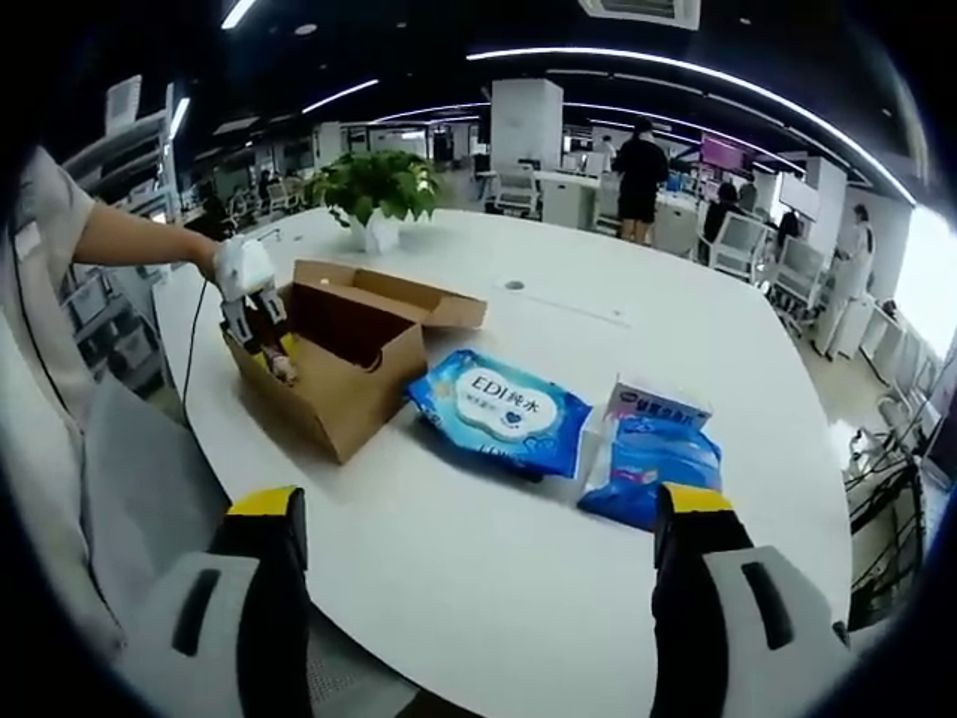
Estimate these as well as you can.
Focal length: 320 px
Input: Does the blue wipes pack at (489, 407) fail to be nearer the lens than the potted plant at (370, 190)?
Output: No.
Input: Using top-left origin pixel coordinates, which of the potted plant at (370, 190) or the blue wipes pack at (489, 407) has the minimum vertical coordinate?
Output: The potted plant.
